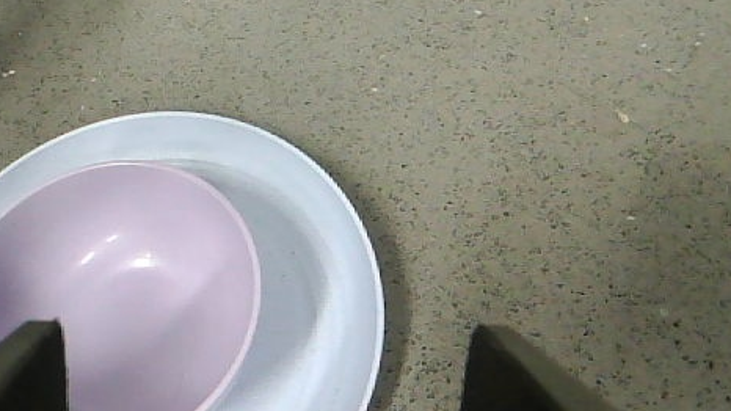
The approach depth from the fingertips to the lilac bowl at [132, 253] is about 24cm.
Measured sideways from the fingers, the position of the lilac bowl at [132, 253] is 7cm to the left.
